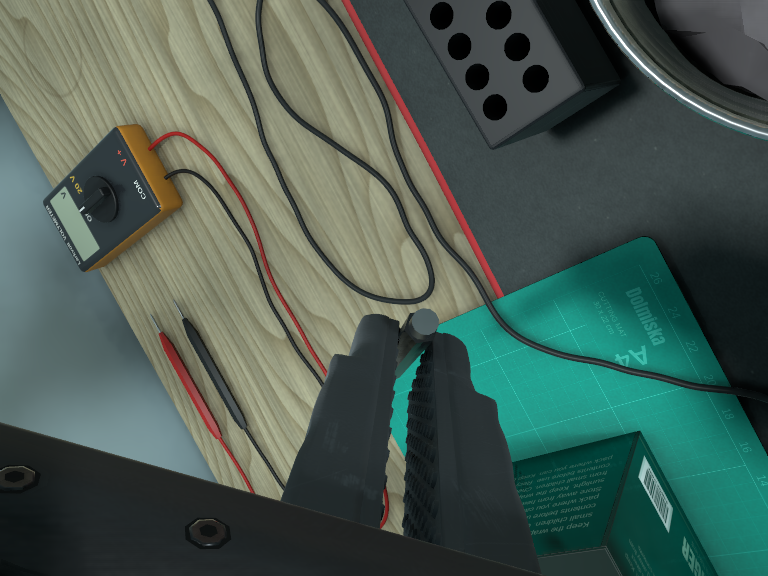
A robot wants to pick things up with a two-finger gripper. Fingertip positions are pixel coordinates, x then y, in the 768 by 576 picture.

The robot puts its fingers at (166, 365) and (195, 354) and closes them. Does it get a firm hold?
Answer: Yes

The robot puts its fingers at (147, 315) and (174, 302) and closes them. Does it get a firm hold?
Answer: No

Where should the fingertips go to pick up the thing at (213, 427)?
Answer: [[177, 389], [208, 373]]

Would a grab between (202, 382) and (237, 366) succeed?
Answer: Yes

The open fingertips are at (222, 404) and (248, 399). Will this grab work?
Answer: Yes

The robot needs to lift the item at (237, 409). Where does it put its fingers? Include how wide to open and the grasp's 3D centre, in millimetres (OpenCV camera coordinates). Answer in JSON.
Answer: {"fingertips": [[202, 380], [239, 372]], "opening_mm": 46, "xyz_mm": [-134, 73, 507]}

